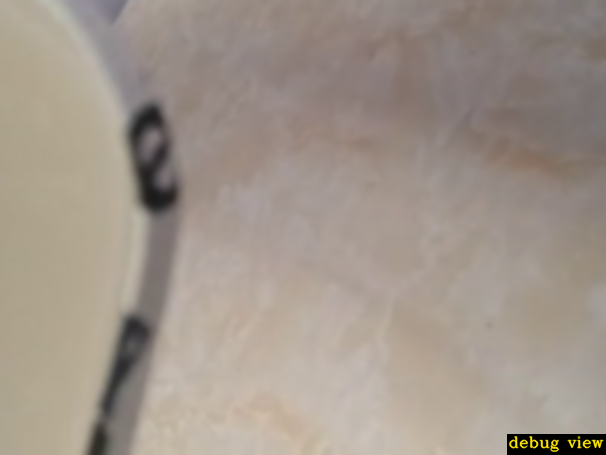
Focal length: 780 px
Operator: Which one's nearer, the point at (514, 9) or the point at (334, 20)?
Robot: the point at (514, 9)
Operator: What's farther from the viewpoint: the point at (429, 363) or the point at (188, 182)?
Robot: the point at (188, 182)
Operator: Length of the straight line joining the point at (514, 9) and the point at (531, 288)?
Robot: 13.2 centimetres
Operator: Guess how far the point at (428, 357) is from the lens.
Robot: 28.8 centimetres
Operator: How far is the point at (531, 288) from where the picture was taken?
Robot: 26.8 centimetres
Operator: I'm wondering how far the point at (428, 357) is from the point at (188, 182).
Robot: 22.8 centimetres
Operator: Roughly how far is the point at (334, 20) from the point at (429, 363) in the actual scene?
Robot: 22.0 centimetres
